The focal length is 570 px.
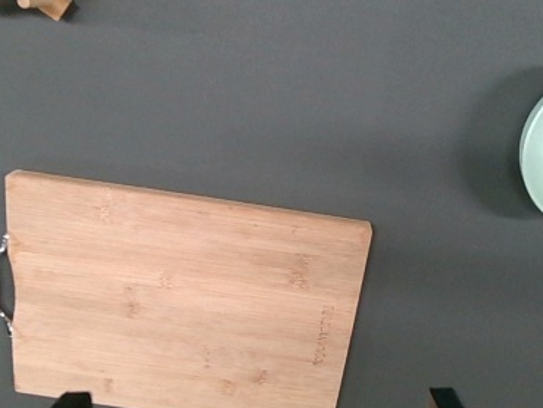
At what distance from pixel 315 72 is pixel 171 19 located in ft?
0.413

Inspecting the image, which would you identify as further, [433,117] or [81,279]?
[81,279]

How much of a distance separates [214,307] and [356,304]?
13.5cm

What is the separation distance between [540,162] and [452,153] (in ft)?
0.240

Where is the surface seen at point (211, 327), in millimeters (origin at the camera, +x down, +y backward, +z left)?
(119, -552, 58)

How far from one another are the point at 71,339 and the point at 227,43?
0.325 metres

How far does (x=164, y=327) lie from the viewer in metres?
0.556

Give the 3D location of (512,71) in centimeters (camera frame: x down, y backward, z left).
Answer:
(-11.0, -46.6, -20.1)

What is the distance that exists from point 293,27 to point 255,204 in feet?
0.513

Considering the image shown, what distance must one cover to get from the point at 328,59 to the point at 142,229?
0.223m

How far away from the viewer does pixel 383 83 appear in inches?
18.78

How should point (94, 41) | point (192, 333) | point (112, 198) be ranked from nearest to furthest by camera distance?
point (94, 41) < point (112, 198) < point (192, 333)

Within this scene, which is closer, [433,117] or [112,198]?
[433,117]

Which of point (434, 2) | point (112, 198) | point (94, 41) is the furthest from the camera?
point (112, 198)

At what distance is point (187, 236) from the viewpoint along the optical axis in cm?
52.1

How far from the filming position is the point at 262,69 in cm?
48.1

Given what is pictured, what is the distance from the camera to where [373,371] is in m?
0.574

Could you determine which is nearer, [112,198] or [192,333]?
[112,198]

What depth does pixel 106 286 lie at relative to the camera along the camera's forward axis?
54.6 centimetres

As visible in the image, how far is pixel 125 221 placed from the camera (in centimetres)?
52.1

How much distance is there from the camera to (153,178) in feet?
1.705

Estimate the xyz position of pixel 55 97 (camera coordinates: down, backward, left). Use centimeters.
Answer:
(-9.1, -50.1, 18.6)

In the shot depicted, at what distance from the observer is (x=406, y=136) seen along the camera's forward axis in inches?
19.32
